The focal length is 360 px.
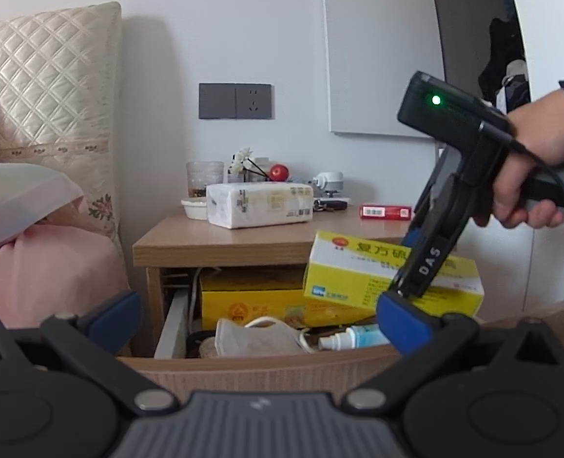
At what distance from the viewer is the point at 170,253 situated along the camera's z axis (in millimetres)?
375

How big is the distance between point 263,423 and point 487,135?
0.22 metres

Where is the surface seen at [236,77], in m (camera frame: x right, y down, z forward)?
(-0.104, -0.354, 0.787)

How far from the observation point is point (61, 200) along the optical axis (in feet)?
1.53

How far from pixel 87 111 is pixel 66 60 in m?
0.13

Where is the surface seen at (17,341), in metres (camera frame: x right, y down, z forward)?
(-0.069, 0.031, 0.073)

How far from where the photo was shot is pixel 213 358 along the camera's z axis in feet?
0.65

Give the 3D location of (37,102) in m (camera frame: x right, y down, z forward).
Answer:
(-0.488, -0.250, 0.569)

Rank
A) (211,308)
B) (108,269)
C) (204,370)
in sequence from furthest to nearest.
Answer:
(108,269), (211,308), (204,370)

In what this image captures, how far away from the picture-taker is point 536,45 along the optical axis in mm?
508

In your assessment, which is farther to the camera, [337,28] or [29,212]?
[337,28]

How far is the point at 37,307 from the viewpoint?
0.30 meters

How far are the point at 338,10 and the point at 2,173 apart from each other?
0.82 meters

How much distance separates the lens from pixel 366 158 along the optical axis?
0.89m

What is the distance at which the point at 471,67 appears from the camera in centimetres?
88.2

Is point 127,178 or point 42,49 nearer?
point 42,49

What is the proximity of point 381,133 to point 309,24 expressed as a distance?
0.33m

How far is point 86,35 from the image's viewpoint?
591mm

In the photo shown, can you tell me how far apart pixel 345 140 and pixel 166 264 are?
2.045 feet

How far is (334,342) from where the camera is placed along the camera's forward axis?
0.40m

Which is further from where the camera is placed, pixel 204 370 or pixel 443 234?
pixel 443 234

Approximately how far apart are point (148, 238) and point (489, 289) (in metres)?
0.74

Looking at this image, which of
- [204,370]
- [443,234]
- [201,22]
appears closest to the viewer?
[204,370]
